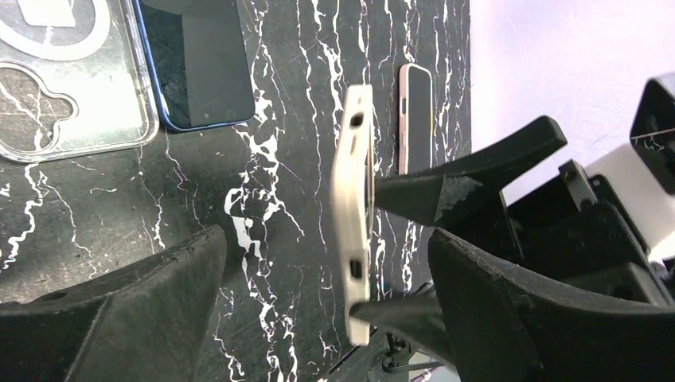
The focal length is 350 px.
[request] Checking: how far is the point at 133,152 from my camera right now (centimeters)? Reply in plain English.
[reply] The camera sees the point at 133,152 at a depth of 20.2 cm.
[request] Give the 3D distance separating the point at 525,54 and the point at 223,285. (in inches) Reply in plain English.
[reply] A string stretched from the point at 525,54 to the point at 223,285 would measure 24.7 in.
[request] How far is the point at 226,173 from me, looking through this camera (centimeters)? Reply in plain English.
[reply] The estimated depth of the point at 226,173 from the camera is 25.1 cm.
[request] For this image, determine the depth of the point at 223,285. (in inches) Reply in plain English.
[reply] The range from the camera to the point at 223,285 is 10.0 in.
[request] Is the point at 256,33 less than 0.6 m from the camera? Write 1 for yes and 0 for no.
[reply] 1
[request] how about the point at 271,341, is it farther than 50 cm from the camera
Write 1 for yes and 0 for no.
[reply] 0
